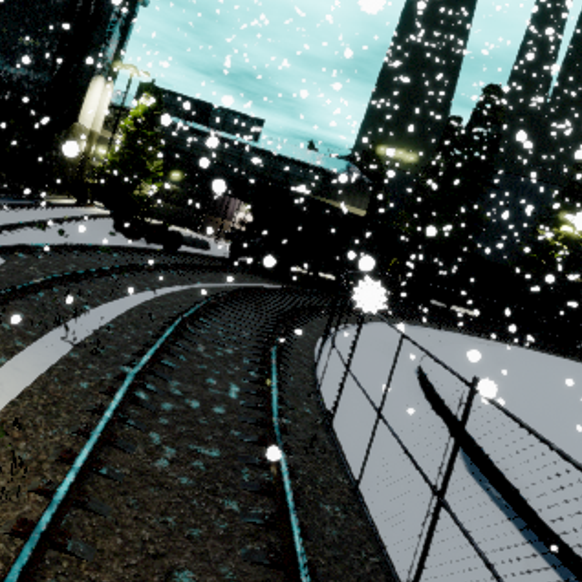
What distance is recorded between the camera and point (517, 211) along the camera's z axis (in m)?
55.9

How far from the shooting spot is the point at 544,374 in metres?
26.1

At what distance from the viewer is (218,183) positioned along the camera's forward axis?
6.54 metres

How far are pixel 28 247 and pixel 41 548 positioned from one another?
39.9ft

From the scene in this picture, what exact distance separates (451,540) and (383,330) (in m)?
16.9

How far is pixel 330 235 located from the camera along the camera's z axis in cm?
3102

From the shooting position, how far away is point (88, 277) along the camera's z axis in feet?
47.0

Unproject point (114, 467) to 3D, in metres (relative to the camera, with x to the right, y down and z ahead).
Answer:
(-1.81, 1.73, 6.16)

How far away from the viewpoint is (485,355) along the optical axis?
25770mm

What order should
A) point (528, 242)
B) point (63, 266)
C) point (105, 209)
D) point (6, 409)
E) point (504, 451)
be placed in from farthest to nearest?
point (528, 242), point (105, 209), point (63, 266), point (504, 451), point (6, 409)

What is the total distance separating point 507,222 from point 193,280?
1693 inches

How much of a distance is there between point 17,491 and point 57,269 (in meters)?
10.1

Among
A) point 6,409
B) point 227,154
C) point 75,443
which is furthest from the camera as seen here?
point 227,154

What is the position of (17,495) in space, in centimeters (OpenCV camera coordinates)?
(-230, 166, 504)

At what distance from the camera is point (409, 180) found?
7458cm

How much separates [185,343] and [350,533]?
583 cm

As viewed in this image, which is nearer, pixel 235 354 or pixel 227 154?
pixel 235 354

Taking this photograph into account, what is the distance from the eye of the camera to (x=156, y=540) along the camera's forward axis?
209 inches

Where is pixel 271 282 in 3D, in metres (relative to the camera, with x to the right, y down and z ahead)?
(-0.99, -0.56, 27.78)

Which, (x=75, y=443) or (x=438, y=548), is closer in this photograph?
(x=75, y=443)

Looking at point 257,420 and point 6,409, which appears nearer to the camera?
point 6,409

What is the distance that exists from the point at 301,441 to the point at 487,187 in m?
50.5

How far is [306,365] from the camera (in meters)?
13.9
